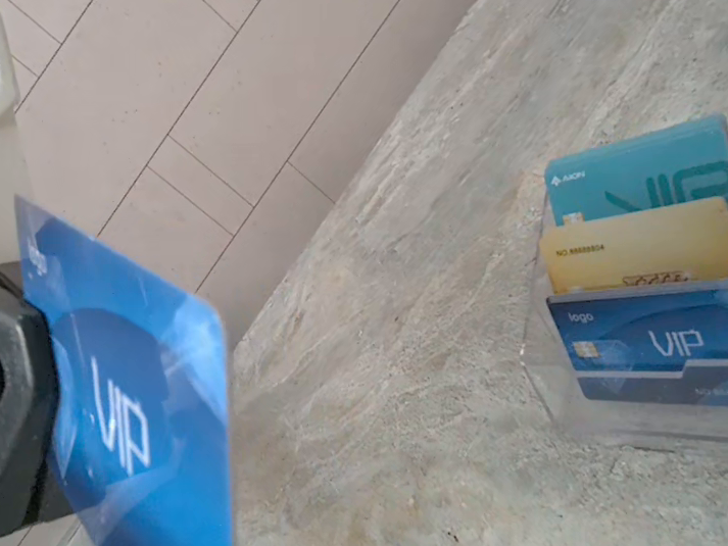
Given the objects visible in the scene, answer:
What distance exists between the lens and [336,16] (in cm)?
74.9

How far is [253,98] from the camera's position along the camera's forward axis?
729 millimetres

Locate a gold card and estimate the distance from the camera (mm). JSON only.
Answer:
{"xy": [647, 247], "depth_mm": 354}

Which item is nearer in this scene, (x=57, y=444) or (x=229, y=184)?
(x=57, y=444)

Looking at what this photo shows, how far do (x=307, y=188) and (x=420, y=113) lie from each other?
15.6cm

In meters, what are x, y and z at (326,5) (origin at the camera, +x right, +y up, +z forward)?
(-0.048, 0.266, 0.742)

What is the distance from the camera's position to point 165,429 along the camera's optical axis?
86 millimetres

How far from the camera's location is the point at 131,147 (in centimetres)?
68.0

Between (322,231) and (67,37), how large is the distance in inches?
12.23

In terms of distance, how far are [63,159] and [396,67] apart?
380 millimetres

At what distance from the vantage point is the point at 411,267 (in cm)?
56.8

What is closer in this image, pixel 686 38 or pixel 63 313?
pixel 63 313

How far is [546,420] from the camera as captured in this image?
406 millimetres

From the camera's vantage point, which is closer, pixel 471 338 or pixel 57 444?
pixel 57 444

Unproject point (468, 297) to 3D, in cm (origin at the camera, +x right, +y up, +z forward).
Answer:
(6.6, -1.7, 50.6)

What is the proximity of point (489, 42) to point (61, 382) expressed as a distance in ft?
2.02

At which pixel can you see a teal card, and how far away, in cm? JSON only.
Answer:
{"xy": [647, 168], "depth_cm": 36.4}

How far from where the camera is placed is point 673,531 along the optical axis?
0.33 meters

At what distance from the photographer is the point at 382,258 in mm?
603

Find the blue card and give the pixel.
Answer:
(147, 439)
